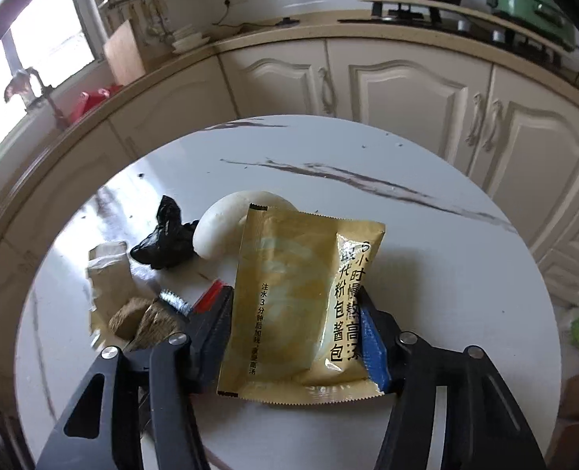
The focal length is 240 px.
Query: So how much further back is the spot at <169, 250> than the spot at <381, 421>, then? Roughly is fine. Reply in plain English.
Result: Around 7 centimetres deeper.
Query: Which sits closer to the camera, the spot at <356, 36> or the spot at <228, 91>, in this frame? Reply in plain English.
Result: That would be the spot at <356, 36>.
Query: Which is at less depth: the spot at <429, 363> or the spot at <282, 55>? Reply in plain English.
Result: That's the spot at <429, 363>.
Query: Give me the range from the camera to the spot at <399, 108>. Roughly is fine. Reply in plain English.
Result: I'd estimate 48 centimetres.
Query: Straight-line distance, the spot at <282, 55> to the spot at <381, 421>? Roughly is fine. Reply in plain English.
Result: roughly 71 centimetres
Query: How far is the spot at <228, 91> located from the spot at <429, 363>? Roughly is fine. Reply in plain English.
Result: Looks like 86 centimetres.
